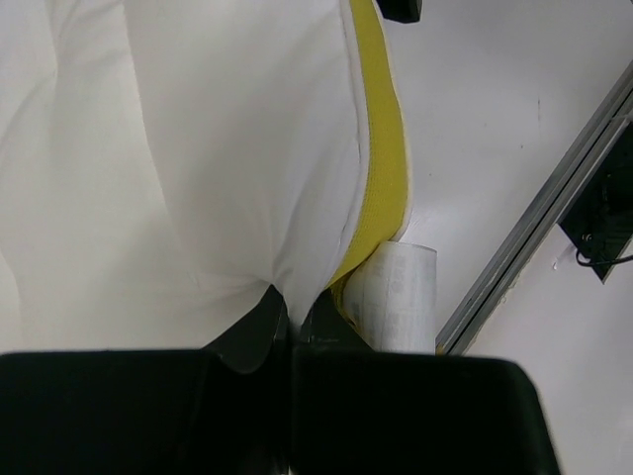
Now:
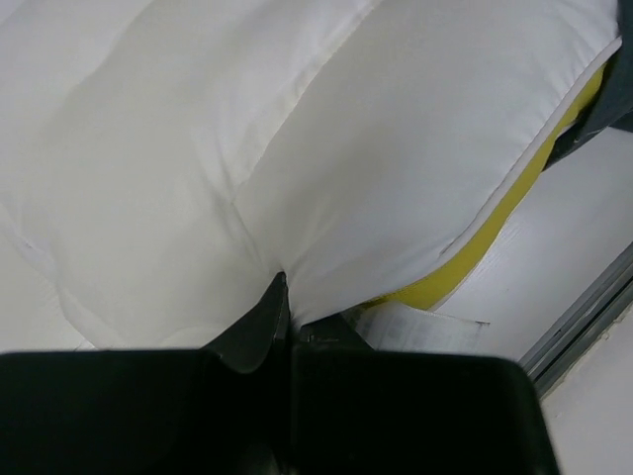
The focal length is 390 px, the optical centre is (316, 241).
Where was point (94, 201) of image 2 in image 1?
[48, 250]
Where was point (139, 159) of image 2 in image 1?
[89, 206]
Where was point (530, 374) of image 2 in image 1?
[451, 339]
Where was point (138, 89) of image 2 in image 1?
[78, 138]
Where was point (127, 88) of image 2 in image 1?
[65, 138]
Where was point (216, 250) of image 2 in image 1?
[177, 282]
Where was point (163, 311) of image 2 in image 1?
[134, 341]
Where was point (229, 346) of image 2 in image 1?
on the gripper
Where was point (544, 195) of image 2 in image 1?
[448, 193]
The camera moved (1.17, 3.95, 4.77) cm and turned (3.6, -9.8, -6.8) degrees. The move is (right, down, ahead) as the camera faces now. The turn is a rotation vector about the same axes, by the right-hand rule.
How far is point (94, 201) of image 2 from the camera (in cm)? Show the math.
Match in image 1: (48, 250)
Lens distortion: small
Without the rotation = (48, 250) rotated by (-3.6, 9.8, 6.8) degrees = (136, 247)
Parallax in y = 247 - 201 = 46 px
Pixels from centre = 247 - 241 = 6 px
Depth = (focal length * move down - pixels from centre * move ahead) / parallax = (390 * 3.95 - 6 * 4.77) / 46 = (1540.5 - 28.62) / 46 = 1511.88 / 46 = 32.9 cm
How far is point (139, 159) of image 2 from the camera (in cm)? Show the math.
Match in image 1: (89, 206)
Lens distortion: small
Without the rotation = (89, 206) rotated by (-3.6, 9.8, 6.8) degrees = (175, 212)
Parallax in y = 212 - 159 = 53 px
Pixels from centre = 212 - 241 = -29 px
Depth = (focal length * move down - pixels from centre * move ahead) / parallax = (390 * 3.95 - (-29) * 4.77) / 53 = (1540.5 - (-138.33)) / 53 = 1678.83 / 53 = 31.7 cm
